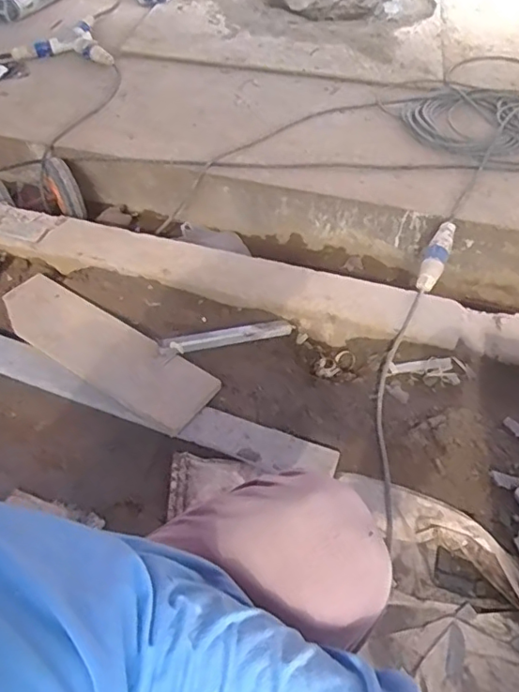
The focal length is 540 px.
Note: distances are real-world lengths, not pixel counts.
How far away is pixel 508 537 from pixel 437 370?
1.050ft

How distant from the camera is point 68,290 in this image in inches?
46.49

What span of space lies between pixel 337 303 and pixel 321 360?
12.4 cm

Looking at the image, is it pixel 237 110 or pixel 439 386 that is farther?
pixel 237 110

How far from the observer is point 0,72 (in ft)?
5.743

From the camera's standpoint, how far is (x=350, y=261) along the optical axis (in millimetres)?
1526

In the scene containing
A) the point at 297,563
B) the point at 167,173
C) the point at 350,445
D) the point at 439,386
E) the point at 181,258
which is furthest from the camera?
the point at 167,173

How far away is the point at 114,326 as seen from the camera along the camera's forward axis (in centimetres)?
109.0

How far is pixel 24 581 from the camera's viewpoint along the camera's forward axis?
0.217 meters

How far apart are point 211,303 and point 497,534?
0.669m

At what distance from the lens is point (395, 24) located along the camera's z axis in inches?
77.46

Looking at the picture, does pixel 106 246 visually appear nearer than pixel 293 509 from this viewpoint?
No

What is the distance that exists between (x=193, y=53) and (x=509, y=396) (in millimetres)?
1463

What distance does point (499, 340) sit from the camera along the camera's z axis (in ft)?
3.549

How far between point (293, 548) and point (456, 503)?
0.609 m

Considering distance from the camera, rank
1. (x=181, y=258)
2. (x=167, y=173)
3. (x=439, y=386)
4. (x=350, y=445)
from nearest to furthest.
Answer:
(x=350, y=445)
(x=439, y=386)
(x=181, y=258)
(x=167, y=173)

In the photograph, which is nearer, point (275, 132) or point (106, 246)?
point (106, 246)

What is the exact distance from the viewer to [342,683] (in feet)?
1.059

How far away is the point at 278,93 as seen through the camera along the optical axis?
5.482 feet

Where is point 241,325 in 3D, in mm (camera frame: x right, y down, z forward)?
(-38, -46, 1113)

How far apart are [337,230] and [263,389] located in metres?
0.622

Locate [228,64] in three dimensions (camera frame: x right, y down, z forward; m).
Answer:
(-0.106, -0.956, 1.764)

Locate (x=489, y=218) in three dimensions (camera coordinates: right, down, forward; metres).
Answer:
(0.567, -0.322, 1.340)
